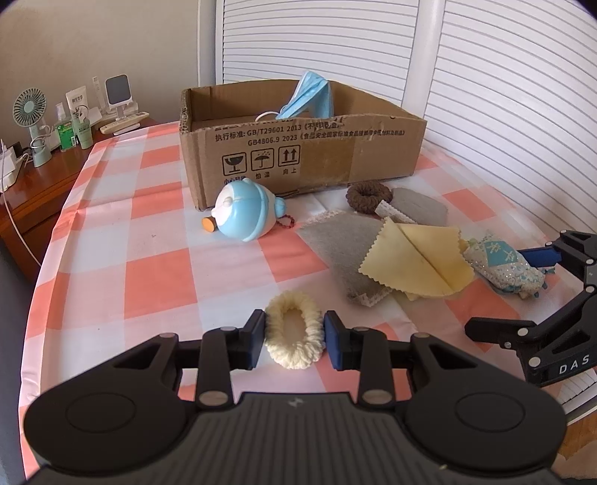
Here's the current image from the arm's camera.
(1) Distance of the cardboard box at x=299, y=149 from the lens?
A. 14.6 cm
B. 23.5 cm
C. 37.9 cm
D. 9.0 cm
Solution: B. 23.5 cm
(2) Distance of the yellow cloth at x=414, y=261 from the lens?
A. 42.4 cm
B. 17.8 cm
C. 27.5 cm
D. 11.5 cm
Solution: B. 17.8 cm
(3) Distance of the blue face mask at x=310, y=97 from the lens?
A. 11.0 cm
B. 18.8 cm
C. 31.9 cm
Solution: C. 31.9 cm
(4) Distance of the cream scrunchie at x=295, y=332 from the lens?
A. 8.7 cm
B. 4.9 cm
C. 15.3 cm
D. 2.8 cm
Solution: C. 15.3 cm
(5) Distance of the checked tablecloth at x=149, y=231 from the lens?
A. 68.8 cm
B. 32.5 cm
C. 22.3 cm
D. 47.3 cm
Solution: C. 22.3 cm
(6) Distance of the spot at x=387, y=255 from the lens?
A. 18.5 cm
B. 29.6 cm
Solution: A. 18.5 cm
